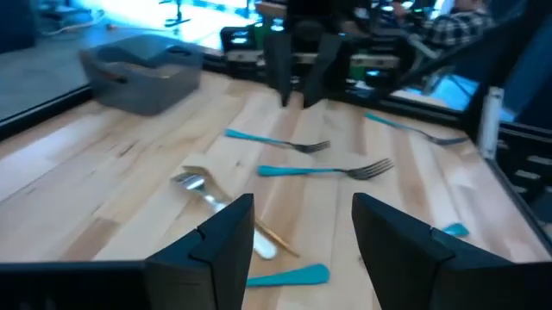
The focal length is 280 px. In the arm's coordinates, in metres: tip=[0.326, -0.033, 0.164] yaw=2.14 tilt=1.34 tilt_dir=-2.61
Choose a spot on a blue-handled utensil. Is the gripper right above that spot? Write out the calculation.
Blue-handled utensil: pixel (311, 275)
Going straight down, the gripper lands: below the picture
Error right in the picture ≈ 0.051 m
Error up in the picture ≈ 0.086 m
Picture right, in the arm's axes = (cos(yaw), sin(yaw)) = (cos(2.14), sin(2.14)) = (-0.539, 0.842)
Picture up, in the arm's axes = (-sin(yaw), cos(yaw)) = (-0.842, -0.539)
Move = error right × picture right + error up × picture up = 0.051 × (-0.539, 0.842) + 0.086 × (-0.842, -0.539) = (-0.100, -0.003) m
Target = tip + move = (0.326, -0.033) + (-0.100, -0.003) = (0.226, -0.036) m
Length of the move = √((-0.100)² + (-0.003)²) = 0.100 m
Lined up (within 0.02 m)? 0.100 ≥ 0.02, so no
